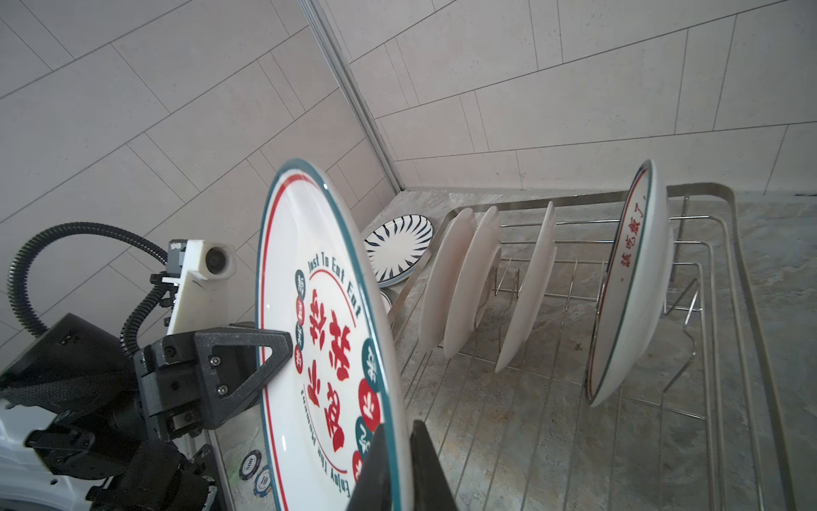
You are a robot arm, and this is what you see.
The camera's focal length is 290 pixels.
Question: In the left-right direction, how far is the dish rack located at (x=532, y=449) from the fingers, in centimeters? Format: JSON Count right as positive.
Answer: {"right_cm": 14.9}

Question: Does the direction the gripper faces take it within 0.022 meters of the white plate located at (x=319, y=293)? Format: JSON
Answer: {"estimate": false}

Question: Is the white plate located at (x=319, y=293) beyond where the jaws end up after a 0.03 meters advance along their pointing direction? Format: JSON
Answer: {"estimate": true}

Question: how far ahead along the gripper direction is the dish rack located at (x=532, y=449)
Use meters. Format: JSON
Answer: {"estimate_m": 0.129}

